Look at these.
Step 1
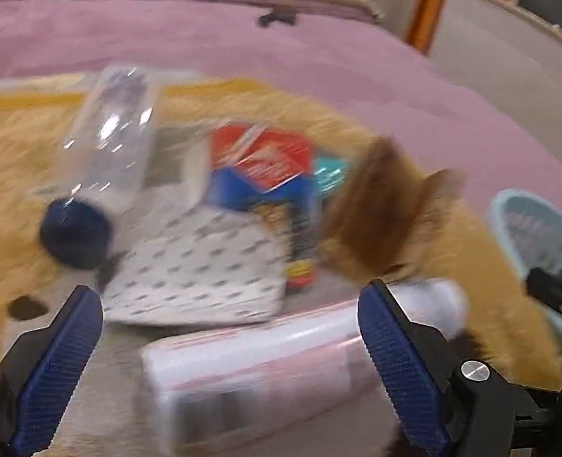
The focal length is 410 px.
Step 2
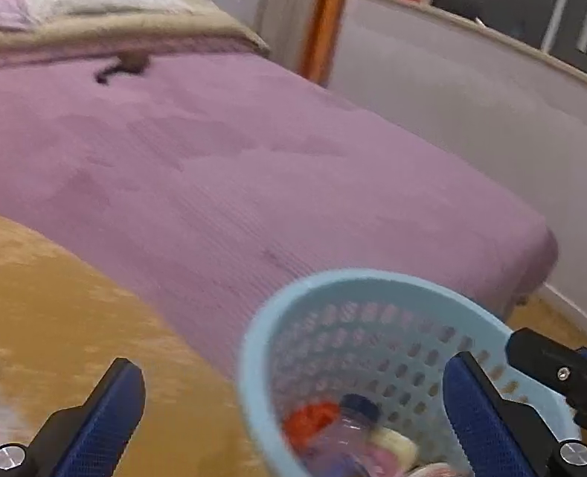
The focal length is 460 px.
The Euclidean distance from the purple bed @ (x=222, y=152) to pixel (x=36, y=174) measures 38 centimeters.
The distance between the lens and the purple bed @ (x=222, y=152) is 93 centimeters.
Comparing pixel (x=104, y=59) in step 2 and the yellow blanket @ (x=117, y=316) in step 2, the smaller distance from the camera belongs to the yellow blanket @ (x=117, y=316) in step 2.
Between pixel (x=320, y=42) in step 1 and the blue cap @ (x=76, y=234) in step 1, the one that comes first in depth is the blue cap @ (x=76, y=234) in step 1.
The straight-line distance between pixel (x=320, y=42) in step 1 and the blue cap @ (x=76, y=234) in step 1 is 129 centimeters.
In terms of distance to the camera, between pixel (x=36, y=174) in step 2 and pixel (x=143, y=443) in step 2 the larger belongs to pixel (x=36, y=174) in step 2.
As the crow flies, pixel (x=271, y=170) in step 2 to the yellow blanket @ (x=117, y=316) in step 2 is 68 centimeters.
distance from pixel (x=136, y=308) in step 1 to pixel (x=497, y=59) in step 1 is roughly 230 centimeters
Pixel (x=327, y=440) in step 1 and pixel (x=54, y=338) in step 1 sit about 14 centimeters from each other.
